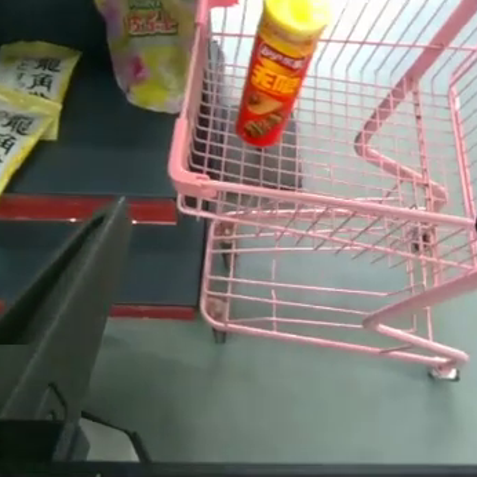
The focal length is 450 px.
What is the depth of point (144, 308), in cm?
101.2
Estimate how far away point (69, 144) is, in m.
0.707
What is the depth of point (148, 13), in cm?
63.6
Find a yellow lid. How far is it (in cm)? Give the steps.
Position in the image: (298, 6)
Opposite edges: (265, 8), (328, 8)
Span in pixels = 328 - 265 = 63 px
True span ≈ 6.4 cm
Depth = focal length · true span / span in pixels = 450 · 6.4 / 63 = 45.7 cm
